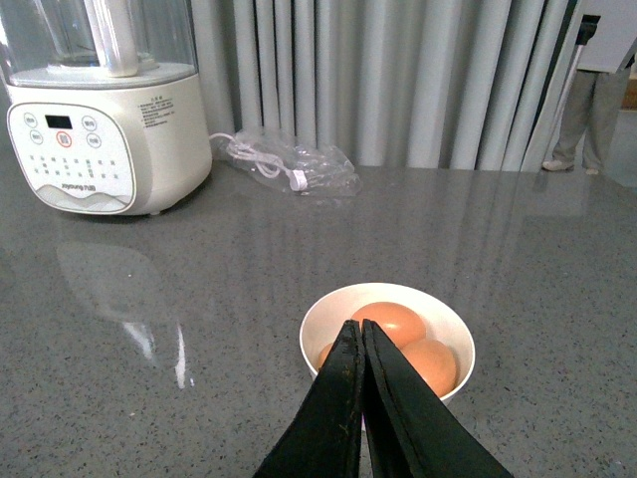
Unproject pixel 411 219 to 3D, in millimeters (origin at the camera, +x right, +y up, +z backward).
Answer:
(123, 33, -531)

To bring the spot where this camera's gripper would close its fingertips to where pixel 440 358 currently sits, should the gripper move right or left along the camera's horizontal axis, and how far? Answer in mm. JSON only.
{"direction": "right", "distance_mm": 71}

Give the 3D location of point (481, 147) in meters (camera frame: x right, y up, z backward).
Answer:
(0.286, 0.170, -0.697)

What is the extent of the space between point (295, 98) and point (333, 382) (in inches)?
25.82

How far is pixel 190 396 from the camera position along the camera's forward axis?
0.282 metres

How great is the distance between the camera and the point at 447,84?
0.635 m

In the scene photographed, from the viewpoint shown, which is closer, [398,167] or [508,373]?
[508,373]

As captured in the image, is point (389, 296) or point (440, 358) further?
point (389, 296)

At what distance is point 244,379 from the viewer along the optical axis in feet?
0.968

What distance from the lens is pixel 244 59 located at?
0.633m

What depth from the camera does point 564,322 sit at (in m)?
0.352

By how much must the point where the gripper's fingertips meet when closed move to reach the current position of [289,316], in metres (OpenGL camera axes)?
(-0.035, -0.042, -0.258)

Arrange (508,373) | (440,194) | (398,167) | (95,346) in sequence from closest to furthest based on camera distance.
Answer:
(508,373) < (95,346) < (440,194) < (398,167)

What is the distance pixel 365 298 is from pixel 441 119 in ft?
1.522

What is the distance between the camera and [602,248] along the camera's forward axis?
1.529 ft

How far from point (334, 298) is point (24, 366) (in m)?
0.247

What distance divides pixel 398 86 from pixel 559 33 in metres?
0.244

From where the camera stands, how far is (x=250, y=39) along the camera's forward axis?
0.616m

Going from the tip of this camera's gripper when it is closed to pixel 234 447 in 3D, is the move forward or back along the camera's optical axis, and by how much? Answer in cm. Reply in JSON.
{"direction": "forward", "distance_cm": 14.8}

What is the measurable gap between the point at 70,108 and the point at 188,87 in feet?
0.458

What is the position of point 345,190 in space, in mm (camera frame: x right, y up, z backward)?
(40, 81, -601)

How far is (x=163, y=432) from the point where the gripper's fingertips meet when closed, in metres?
0.216

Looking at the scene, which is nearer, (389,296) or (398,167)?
(389,296)

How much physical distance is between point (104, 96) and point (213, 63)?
26.1cm

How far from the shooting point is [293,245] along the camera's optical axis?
1.535 feet

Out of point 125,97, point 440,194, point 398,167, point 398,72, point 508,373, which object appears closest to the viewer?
point 508,373

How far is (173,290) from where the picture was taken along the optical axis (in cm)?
39.0
